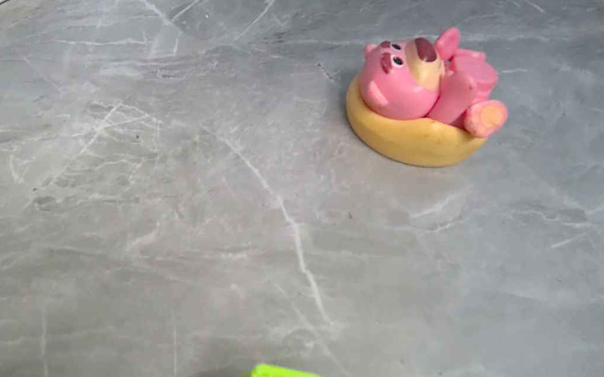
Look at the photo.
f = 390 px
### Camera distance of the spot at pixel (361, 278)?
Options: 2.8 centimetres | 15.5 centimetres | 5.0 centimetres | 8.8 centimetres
15.5 centimetres

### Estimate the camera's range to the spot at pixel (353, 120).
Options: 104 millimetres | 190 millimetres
190 millimetres

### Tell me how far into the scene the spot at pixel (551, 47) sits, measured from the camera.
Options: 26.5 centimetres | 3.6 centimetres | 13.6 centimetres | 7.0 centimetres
26.5 centimetres

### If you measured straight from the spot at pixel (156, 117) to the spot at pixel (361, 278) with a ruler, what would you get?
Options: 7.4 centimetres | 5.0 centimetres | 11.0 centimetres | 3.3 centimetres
11.0 centimetres

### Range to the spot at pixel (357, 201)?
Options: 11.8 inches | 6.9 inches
6.9 inches

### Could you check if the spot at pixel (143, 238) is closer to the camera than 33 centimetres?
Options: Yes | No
Yes

